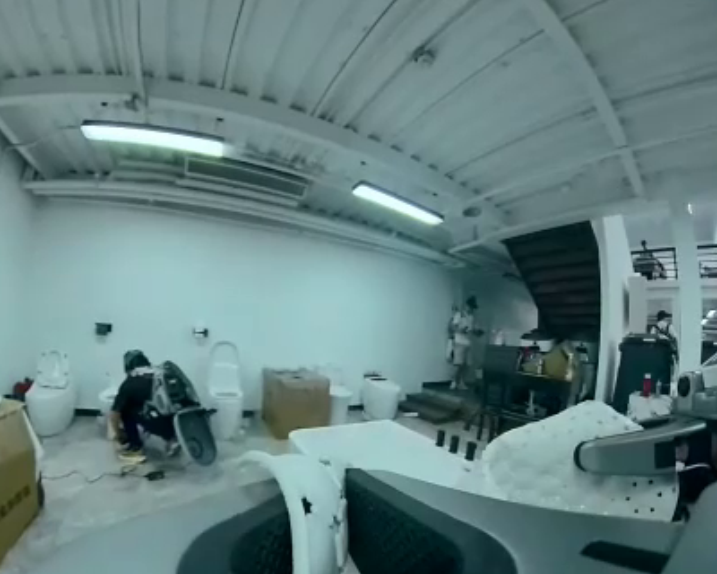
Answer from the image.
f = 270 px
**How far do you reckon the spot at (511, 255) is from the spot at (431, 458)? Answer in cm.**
I get 406.0 centimeters.

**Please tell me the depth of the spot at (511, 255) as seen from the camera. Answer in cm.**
433.4 centimeters from the camera.

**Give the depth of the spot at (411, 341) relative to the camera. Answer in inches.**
Close to 182.7 inches.

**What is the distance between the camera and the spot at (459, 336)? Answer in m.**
Its depth is about 4.989 meters.

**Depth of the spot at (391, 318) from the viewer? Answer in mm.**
I'd say 4480 millimeters.

